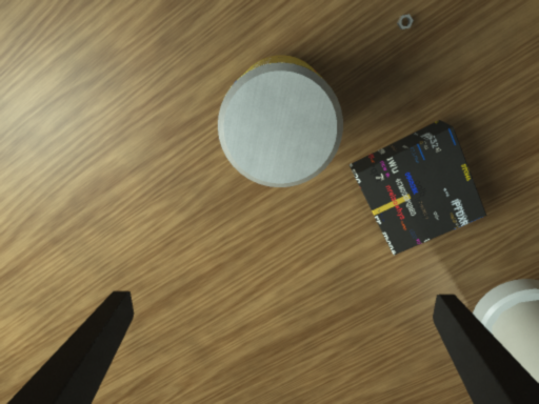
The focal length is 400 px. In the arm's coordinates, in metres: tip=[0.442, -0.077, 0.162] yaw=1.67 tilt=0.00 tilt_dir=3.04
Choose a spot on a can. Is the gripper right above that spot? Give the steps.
Can: at (280, 122)
Where the gripper would land: (281, 139)
Error right in the image ≈ -0.001 m
Error up in the image ≈ 0.010 m
Image right, in the arm's axes = (cos(yaw), sin(yaw)) = (cos(1.67), sin(1.67)) = (-0.099, 0.995)
Image up, in the arm's axes = (-sin(yaw), cos(yaw)) = (-0.995, -0.099)
Move = error right × image right + error up × image up = -0.001 × (-0.099, 0.995) + 0.010 × (-0.995, -0.099) = (-0.010, -0.002) m
New position = tip + move = (0.442, -0.077) + (-0.010, -0.002) = (0.432, -0.079) m
Distance to move = √((-0.010)² + (-0.002)²) = 0.010 m
Lined up (within 0.02 m)? 0.010 < 0.02, so yes
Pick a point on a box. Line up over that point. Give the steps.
Box: at (419, 186)
Where the gripper would land: (281, 139)
Error right in the image ≈ 0.113 m
Error up in the image ≈ -0.058 m
Image right, in the arm's axes = (cos(yaw), sin(yaw)) = (cos(1.67), sin(1.67)) = (-0.099, 0.995)
Image up, in the arm's axes = (-sin(yaw), cos(yaw)) = (-0.995, -0.099)
Move = error right × image right + error up × image up = 0.113 × (-0.099, 0.995) + (-0.058) × (-0.995, -0.099) = (0.047, 0.118) m
New position = tip + move = (0.442, -0.077) + (0.047, 0.118) = (0.489, 0.041) m
Distance to move = √(0.047² + 0.118²) = 0.127 m
Lined up already (within 0.02 m)? 0.127 ≥ 0.02, so no
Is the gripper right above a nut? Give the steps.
Nut: at (408, 24)
Where the gripper would land: (281, 139)
Error right in the image ≈ 0.096 m
Error up in the image ≈ 0.064 m
Image right, in the arm's axes = (cos(yaw), sin(yaw)) = (cos(1.67), sin(1.67)) = (-0.099, 0.995)
Image up, in the arm's axes = (-sin(yaw), cos(yaw)) = (-0.995, -0.099)
Move = error right × image right + error up × image up = 0.096 × (-0.099, 0.995) + 0.064 × (-0.995, -0.099) = (-0.073, 0.089) m
New position = tip + move = (0.442, -0.077) + (-0.073, 0.089) = (0.369, 0.012) m
Distance to move = √((-0.073)² + 0.089²) = 0.115 m
Lined up (within 0.02 m)? 0.115 ≥ 0.02, so no
